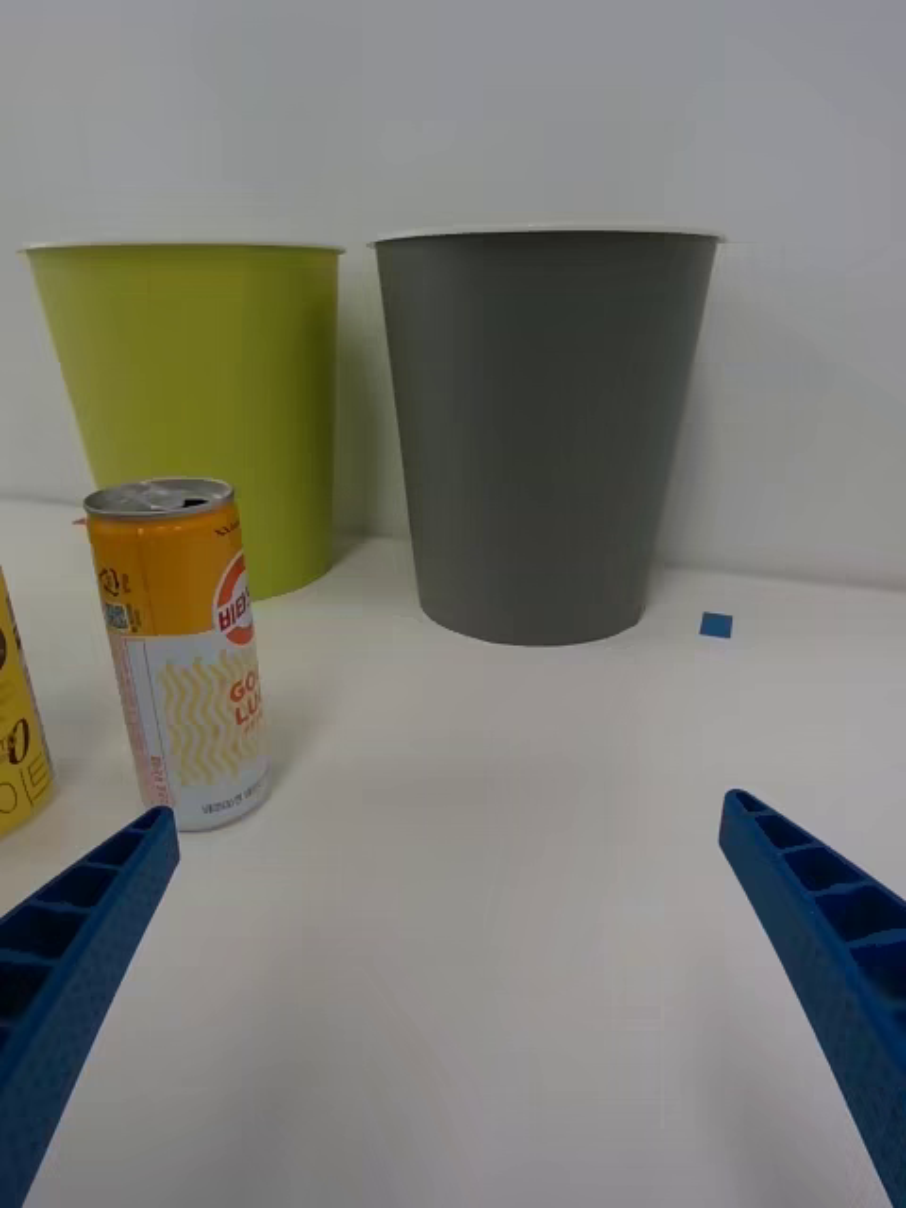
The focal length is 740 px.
### real length of the can?
Roughly 140 millimeters.

### the can broader than 120 millimeters
(Y/N)
N

